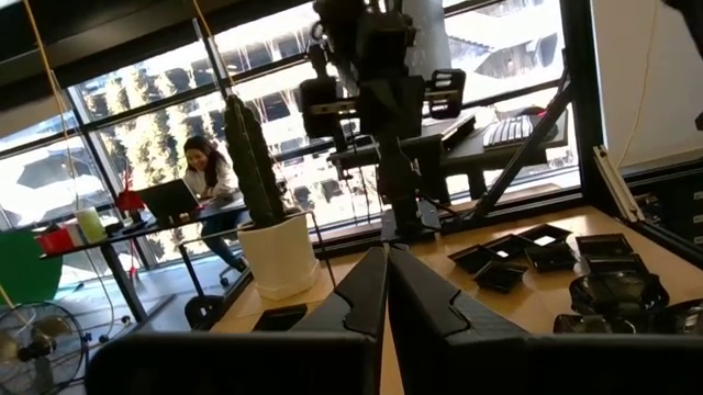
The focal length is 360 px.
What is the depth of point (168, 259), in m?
3.640
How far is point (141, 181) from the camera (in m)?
3.572
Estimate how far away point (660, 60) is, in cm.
219.9
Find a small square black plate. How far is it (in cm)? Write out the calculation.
Position in the image: (499, 275)
Edges: (480, 271), (519, 281)
Apparent size = √((519 − 480)² + (281 − 271)²) = 40 px
True size ≈ 5.8 cm
Distance = focal length × true size ÷ apparent size = 360 × 5.8 ÷ 40 = 52.2 cm
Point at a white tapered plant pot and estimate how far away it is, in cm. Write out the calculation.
Position in the image: (277, 246)
Edges: (249, 265), (312, 248)
Apparent size = √((312 − 249)² + (265 − 248)²) = 65 px
True size ≈ 11.9 cm
Distance = focal length × true size ÷ apparent size = 360 × 11.9 ÷ 65 = 65.9 cm
